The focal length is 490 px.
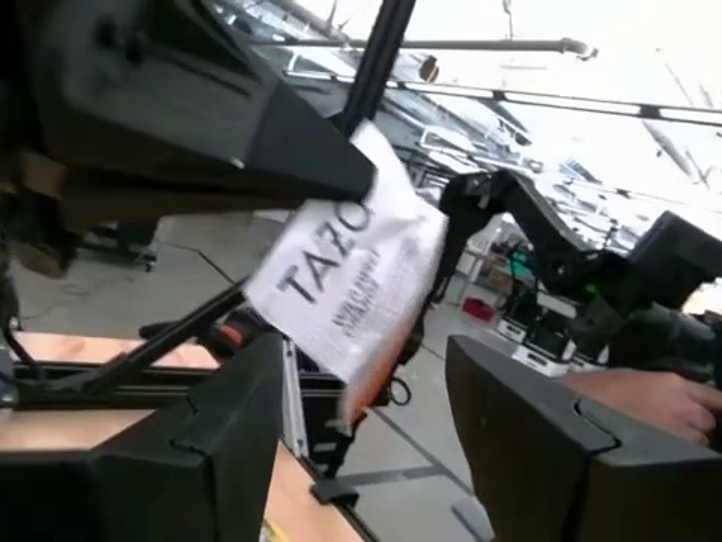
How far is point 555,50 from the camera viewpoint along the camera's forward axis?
4.015m

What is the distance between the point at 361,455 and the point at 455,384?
7.977 feet

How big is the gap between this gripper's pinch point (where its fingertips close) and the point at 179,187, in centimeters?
6.0

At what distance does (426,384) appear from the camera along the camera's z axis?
12.287ft

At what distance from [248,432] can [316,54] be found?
523.7cm

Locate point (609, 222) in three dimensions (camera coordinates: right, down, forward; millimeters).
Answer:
(2257, -444, 4616)

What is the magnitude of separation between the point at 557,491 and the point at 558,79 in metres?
4.921

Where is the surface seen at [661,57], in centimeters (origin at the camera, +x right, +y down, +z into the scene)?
(226.6, -161.5, 386.9)

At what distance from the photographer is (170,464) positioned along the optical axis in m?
0.052

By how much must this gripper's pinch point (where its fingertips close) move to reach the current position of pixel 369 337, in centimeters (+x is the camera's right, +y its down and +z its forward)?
(0.0, -0.3, 1.2)

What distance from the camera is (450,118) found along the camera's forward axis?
492.5cm

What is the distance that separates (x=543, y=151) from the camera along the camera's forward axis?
4744 millimetres

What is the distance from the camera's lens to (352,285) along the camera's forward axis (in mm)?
121

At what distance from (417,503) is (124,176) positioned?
2311mm

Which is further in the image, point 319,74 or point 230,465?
point 319,74

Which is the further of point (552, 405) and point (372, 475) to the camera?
point (372, 475)

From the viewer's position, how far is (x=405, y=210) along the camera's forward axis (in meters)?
0.136

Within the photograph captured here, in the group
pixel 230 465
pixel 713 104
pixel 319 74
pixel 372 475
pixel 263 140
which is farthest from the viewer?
pixel 319 74

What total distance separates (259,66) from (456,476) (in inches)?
106.66

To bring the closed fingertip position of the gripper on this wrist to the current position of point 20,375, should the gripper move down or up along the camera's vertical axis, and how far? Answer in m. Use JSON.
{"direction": "down", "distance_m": 0.091}

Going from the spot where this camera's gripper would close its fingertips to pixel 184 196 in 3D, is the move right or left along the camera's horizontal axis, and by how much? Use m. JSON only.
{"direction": "left", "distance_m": 0.044}

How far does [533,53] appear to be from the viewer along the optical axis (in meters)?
4.309

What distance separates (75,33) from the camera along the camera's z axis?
7.8 cm

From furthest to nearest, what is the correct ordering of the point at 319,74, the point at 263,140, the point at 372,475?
the point at 319,74
the point at 372,475
the point at 263,140

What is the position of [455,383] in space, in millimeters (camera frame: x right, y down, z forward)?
(19, 23, 100)

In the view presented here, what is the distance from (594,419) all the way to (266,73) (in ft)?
0.320

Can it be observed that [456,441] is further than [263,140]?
Yes
